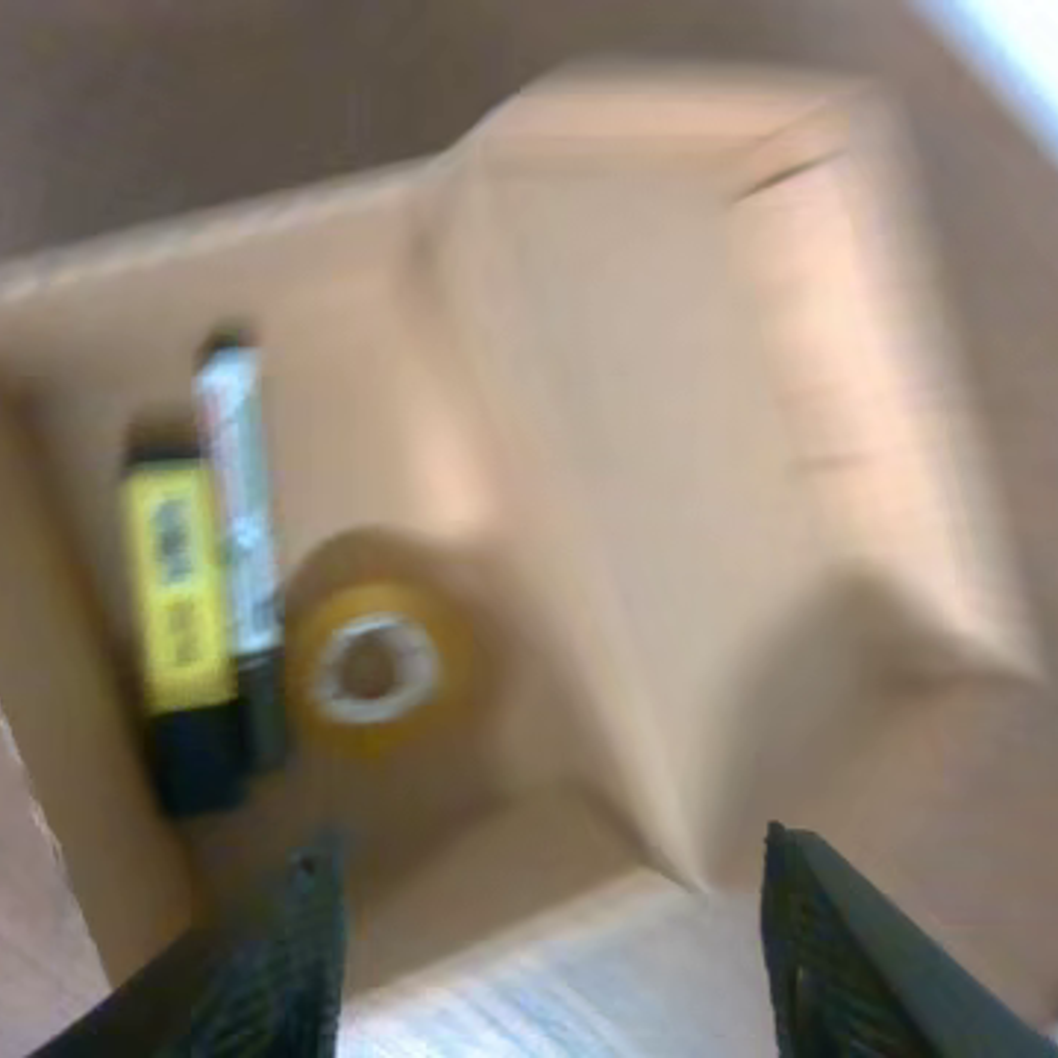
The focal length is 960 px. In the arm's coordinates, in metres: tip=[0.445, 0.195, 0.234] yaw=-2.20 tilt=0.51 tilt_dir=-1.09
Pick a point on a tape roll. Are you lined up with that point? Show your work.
Tape roll: at (380, 650)
Going straight down, the gripper lands at: (393, 640)
Offset right in the picture ≈ -0.004 m
Offset up in the picture ≈ -0.003 m
Picture right, in the arm's axes = (cos(yaw), sin(yaw)) = (cos(-2.20), sin(-2.20)) = (-0.589, -0.808)
Picture up, in the arm's axes = (-sin(yaw), cos(yaw)) = (0.808, -0.589)
Move = offset right * picture right + offset up * picture up = -0.004 * (-0.589, -0.808) + (-0.003) * (0.808, -0.589) = (0.000, 0.005) m
Target = tip + move = (0.445, 0.195) + (0.000, 0.005) = (0.445, 0.200) m
Distance to move = sqrt(0.000^2 + 0.005^2) = 0.005 m
Lined up (within 0.02 m)? 0.005 < 0.02, so yes
